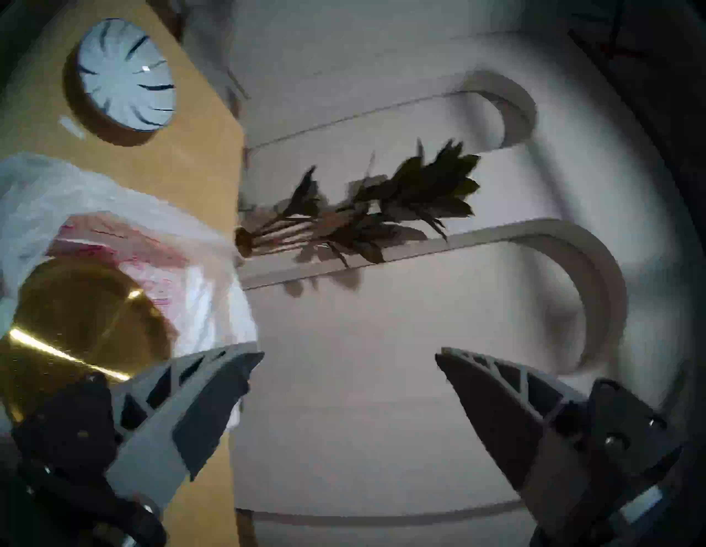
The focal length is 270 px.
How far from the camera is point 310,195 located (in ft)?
5.043

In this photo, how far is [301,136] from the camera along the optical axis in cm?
217.9

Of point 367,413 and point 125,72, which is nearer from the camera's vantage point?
point 125,72

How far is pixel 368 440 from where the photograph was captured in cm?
119.0

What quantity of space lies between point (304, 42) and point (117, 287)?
2.424 m

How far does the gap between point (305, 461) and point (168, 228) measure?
4.414 feet

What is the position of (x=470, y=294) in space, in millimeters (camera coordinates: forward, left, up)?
(1470, -682, -130)

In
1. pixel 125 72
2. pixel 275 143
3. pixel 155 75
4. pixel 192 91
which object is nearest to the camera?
pixel 125 72

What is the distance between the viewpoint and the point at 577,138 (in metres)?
1.404

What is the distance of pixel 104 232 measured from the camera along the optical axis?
0.253 meters

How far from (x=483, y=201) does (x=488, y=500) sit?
1.463 meters

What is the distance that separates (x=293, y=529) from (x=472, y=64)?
10.848ft

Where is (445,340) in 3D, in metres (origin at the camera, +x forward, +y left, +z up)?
(1.423, -0.523, -0.373)

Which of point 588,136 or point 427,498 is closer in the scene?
point 427,498

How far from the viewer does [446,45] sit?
6.256 feet

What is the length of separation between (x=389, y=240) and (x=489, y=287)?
2.046 feet

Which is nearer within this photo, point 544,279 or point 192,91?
point 192,91

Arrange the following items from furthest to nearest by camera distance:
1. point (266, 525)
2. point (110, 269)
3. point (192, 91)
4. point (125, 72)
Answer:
point (266, 525), point (192, 91), point (125, 72), point (110, 269)

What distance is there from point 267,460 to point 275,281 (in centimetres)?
103.7

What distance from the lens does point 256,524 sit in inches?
51.81

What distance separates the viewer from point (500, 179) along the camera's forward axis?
1437mm

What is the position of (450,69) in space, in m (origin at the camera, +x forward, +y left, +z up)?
(1.806, -0.761, 1.524)

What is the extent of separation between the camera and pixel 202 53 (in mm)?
1753
